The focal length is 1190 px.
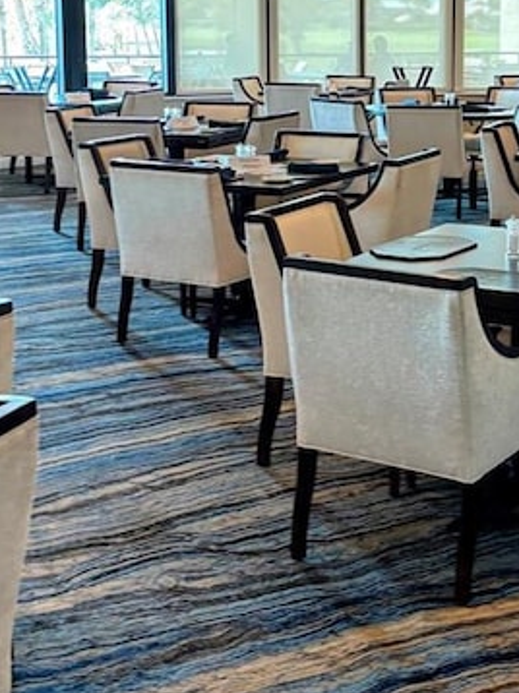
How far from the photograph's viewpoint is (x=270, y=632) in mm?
3238

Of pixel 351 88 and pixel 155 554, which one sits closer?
pixel 155 554

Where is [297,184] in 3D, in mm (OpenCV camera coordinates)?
(174, -755, 5550)

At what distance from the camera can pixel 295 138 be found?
6.92 m

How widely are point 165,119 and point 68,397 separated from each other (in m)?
4.53

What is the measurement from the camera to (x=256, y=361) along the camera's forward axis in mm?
5559

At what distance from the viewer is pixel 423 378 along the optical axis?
10.0 feet

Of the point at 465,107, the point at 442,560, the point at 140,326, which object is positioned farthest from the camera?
the point at 465,107

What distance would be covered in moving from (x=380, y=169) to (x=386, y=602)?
8.21 ft

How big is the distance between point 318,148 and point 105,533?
3517 mm

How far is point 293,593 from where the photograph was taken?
343 centimetres

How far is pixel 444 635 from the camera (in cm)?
316

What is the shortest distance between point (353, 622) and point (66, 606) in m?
0.78

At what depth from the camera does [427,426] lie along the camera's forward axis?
3.11 m

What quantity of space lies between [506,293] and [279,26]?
1114 centimetres

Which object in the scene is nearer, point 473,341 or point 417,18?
point 473,341

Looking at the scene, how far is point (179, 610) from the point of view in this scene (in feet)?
11.1

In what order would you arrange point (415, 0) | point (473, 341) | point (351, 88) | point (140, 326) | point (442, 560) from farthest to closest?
point (415, 0) → point (351, 88) → point (140, 326) → point (442, 560) → point (473, 341)

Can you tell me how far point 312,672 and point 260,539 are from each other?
753 millimetres

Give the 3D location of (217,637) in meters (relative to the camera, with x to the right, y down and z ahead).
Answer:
(-0.10, 0.73, 3.22)

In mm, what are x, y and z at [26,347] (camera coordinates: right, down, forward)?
(-1093, -13, 5871)

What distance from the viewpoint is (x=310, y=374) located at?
3.31 meters

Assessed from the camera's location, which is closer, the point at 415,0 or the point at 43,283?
the point at 43,283
